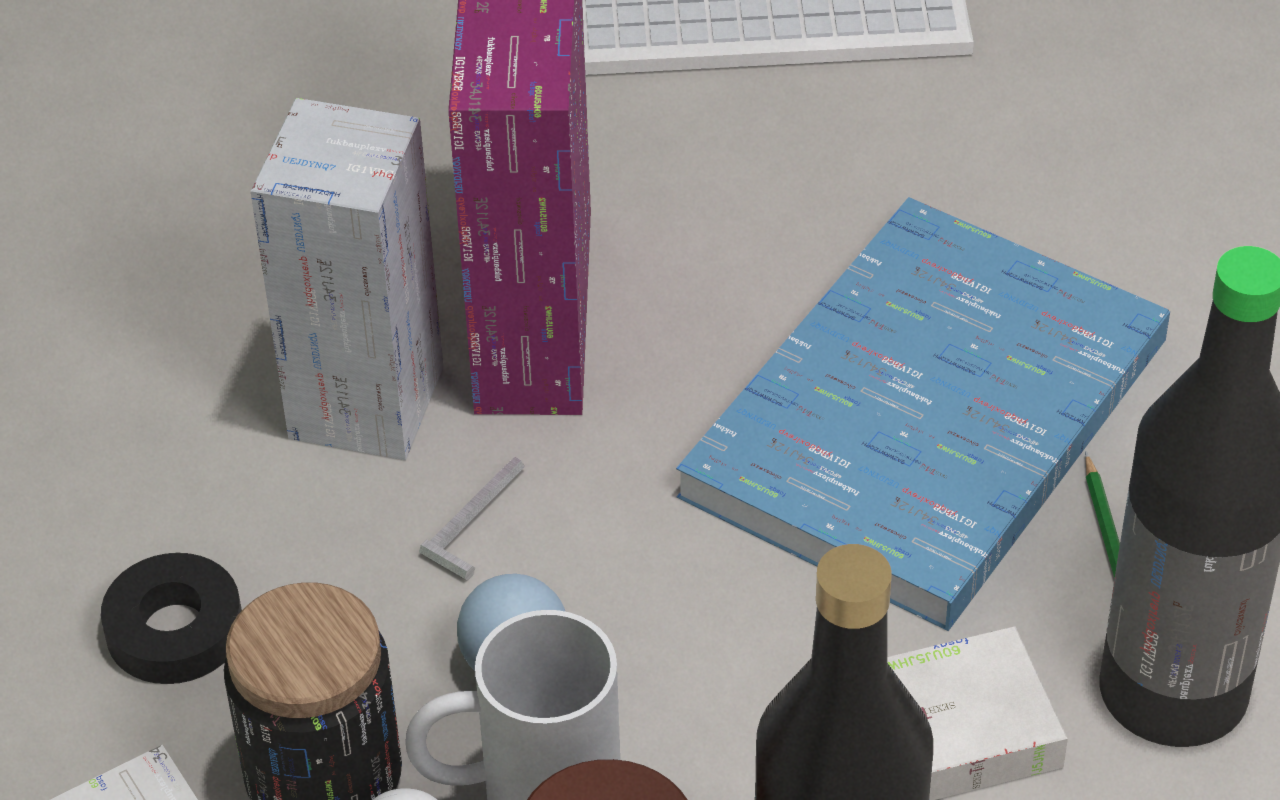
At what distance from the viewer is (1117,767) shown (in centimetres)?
152.9

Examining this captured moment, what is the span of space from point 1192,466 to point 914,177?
45.8 centimetres

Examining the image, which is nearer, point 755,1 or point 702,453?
point 702,453

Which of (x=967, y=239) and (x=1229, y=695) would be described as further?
(x=967, y=239)

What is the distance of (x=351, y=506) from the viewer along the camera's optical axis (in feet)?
5.420

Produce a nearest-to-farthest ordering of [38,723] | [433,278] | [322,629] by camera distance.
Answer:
1. [322,629]
2. [38,723]
3. [433,278]

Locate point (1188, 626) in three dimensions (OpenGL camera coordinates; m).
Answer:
(0.262, -0.108, -1.466)

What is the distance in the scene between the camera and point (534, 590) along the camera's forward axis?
1.543 m

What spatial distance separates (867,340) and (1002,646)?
222mm

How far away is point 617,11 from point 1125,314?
1.288 feet

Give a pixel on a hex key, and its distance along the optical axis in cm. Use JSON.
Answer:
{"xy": [464, 518], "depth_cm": 163.5}

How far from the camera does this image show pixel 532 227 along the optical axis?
158.6 cm

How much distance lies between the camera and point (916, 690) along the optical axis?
5.023ft

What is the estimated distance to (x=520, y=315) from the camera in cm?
163.5

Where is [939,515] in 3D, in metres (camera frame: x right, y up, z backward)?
(0.157, -0.060, -1.609)

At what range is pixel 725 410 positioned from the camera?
1661mm

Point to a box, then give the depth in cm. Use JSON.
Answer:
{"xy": [350, 276], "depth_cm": 157.3}

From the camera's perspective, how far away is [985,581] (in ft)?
5.281

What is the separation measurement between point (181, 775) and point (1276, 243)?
2.311 ft
